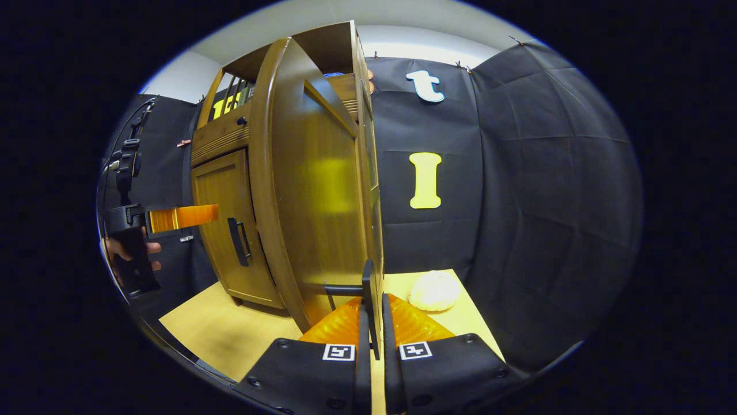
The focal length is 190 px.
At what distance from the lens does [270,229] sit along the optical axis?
0.090 meters

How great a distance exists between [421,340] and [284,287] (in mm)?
87

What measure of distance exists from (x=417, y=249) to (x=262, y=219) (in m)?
0.853

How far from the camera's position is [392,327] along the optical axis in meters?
0.086

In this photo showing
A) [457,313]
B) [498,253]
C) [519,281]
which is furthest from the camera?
[498,253]

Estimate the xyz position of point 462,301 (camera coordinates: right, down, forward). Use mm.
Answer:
(274, 301, 435)

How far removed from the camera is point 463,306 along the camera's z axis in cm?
41.3

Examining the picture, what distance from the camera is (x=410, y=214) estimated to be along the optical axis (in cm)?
83.5

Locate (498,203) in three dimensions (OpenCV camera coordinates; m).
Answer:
(0.621, -0.045, 0.735)

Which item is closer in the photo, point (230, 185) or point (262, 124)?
point (262, 124)

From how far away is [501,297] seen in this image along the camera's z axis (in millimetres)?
641

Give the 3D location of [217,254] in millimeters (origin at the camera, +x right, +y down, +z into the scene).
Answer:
(-453, 143, 394)

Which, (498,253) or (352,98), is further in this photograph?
(498,253)

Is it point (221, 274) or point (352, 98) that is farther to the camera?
point (221, 274)

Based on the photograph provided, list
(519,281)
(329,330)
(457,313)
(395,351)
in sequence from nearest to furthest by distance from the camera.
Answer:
1. (395,351)
2. (329,330)
3. (457,313)
4. (519,281)

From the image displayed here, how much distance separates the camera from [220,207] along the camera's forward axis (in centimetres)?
37.2

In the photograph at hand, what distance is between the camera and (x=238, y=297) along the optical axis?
420mm

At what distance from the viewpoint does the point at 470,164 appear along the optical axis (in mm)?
818

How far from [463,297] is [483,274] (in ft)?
1.543

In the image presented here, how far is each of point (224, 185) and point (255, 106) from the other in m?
0.424

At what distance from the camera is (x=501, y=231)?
709 millimetres

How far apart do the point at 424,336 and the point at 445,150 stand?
3.012 ft

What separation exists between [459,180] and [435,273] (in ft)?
1.845
